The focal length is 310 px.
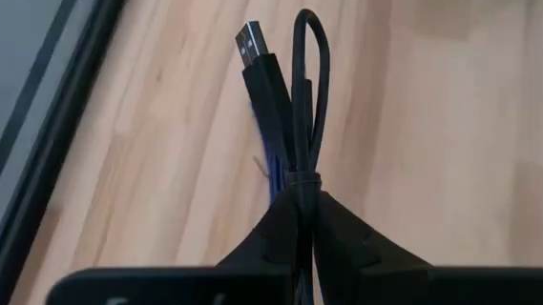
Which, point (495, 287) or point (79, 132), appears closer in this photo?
point (495, 287)

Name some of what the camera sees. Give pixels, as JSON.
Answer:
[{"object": "black USB cable", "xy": [280, 100]}]

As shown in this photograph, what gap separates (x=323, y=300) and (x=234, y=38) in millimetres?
258

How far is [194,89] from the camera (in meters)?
0.284

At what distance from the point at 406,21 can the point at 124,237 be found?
30.9cm

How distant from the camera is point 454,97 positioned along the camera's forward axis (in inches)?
9.94

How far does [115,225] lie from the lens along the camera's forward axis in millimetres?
262

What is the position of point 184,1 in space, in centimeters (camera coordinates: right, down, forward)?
(-8.6, -15.1, 30.8)

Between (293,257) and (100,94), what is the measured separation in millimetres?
294

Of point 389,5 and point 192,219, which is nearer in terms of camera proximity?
point 192,219

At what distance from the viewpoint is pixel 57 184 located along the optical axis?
0.908 feet

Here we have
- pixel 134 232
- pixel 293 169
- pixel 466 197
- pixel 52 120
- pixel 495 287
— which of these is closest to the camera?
pixel 495 287

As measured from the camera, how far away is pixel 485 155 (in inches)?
9.39

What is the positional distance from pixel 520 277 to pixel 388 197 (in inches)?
8.51

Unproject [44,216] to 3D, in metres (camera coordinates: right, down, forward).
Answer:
(-0.198, 0.056, 0.271)

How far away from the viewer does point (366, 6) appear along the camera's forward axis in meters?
0.283

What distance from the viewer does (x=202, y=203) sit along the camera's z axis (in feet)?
0.844

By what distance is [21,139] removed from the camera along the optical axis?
27.6cm
